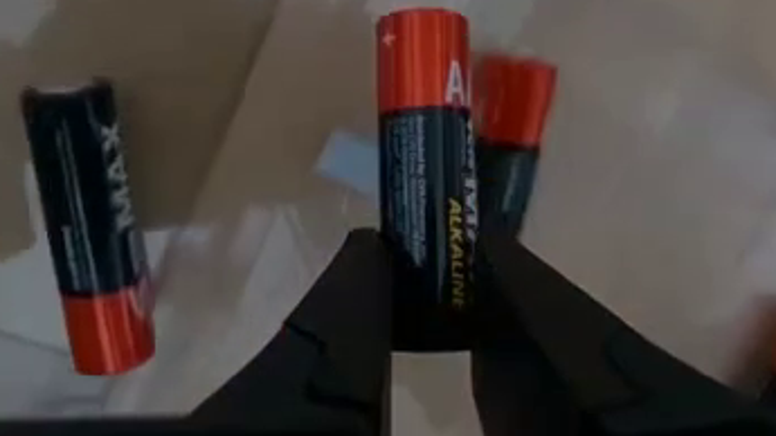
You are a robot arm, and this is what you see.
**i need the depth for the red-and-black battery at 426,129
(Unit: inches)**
4 in

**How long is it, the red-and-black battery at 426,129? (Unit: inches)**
2 in

